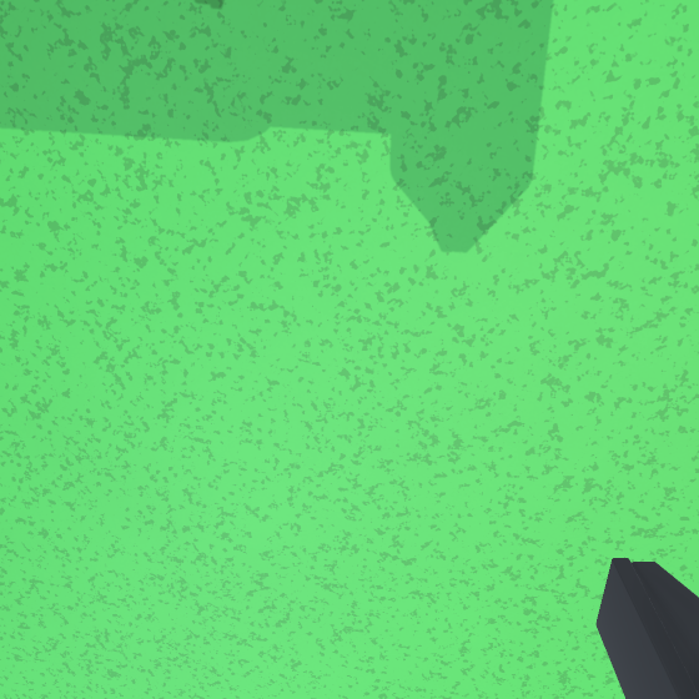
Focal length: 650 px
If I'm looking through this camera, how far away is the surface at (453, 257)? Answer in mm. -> About 153 millimeters.
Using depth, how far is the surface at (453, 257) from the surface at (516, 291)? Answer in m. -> About 0.017 meters.
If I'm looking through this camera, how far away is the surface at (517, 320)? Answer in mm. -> About 158 millimeters.
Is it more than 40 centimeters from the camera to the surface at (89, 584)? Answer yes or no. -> No.
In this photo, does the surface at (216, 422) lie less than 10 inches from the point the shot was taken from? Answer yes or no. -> Yes.
